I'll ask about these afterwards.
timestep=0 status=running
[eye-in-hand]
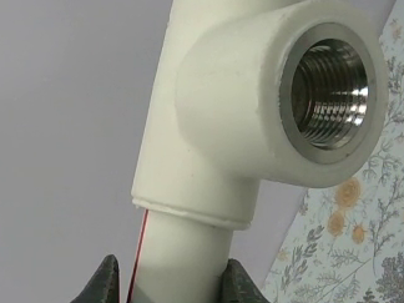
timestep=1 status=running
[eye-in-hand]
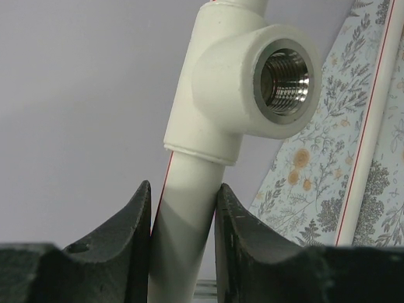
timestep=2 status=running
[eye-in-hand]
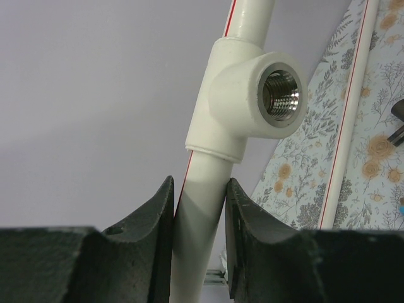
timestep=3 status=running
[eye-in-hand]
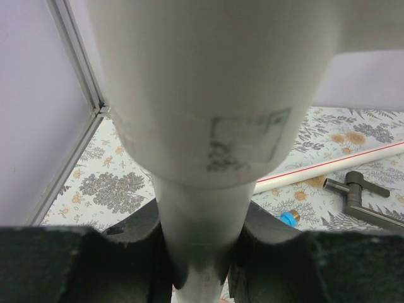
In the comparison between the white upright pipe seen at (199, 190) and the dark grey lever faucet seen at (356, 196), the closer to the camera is the white upright pipe.
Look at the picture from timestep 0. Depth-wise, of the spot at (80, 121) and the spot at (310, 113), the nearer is the spot at (310, 113).
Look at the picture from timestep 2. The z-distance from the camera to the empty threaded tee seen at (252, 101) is 4 inches.
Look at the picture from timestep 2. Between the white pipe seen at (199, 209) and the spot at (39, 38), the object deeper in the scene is the spot at (39, 38).
